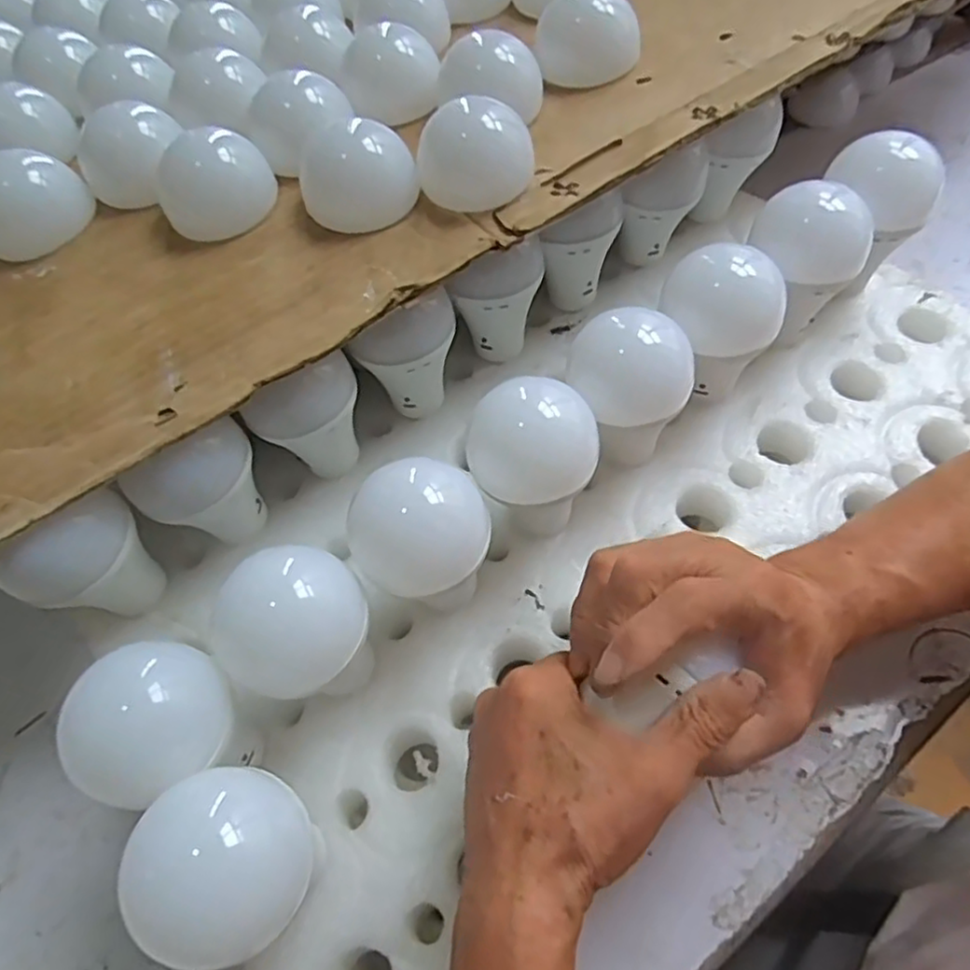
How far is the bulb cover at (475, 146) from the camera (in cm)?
38.2
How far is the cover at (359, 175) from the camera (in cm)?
38.2
